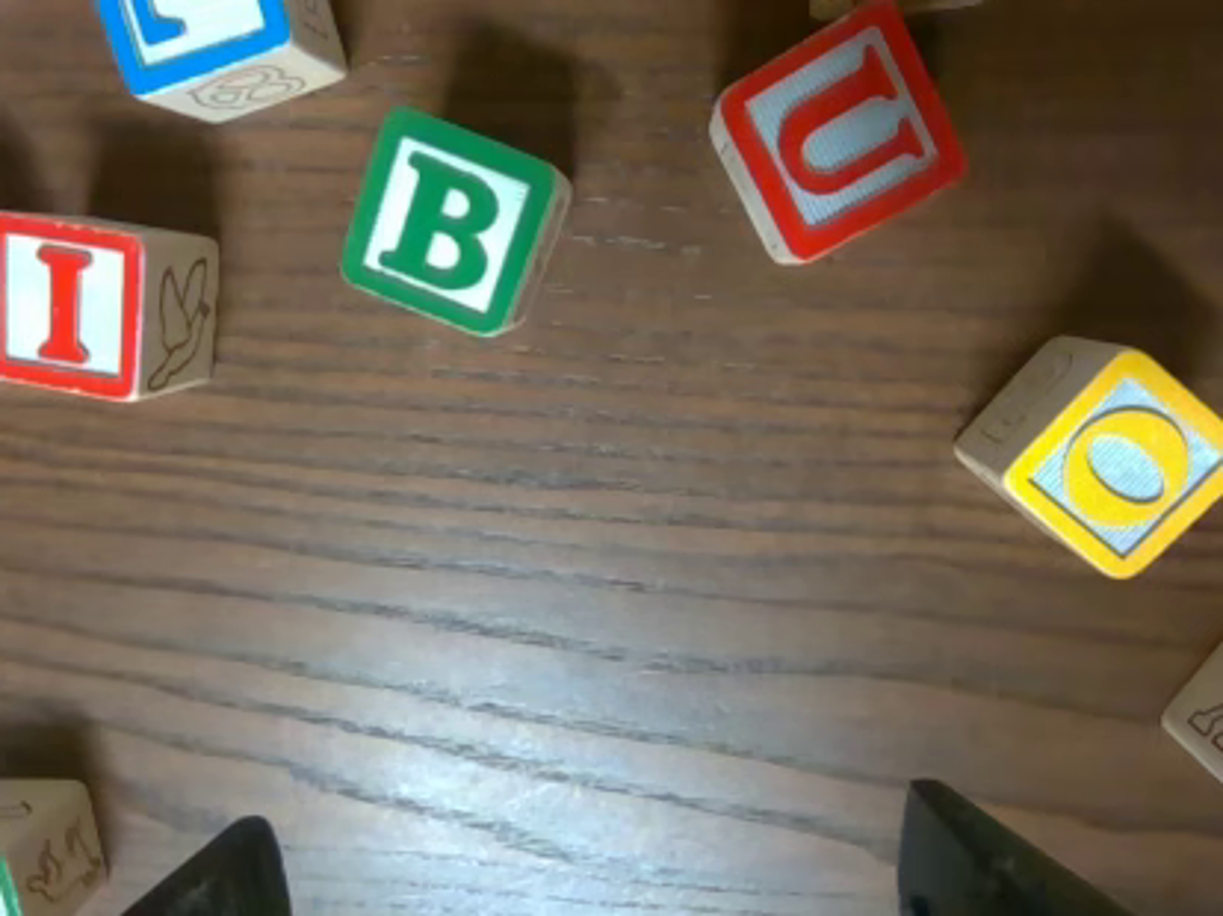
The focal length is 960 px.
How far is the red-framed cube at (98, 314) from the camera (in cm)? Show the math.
Real span ≈ 3.1 cm
Edge pixels: (92, 396), (106, 222)
Apparent span = √((106 − 92)² + (396 − 222)²) = 175 px
Distance from the camera = focal length × real span / apparent span = 960 × 3.1 / 175 = 17.0 cm
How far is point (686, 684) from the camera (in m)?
0.208
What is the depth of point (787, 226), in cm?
15.3
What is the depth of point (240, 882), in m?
0.083
